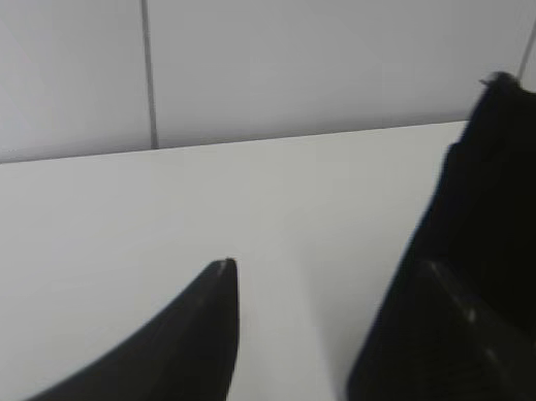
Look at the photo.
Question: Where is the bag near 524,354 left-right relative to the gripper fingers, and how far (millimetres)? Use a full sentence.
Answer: Laterally, the bag near 524,354 lies away from the gripper tips by 30 millimetres right.

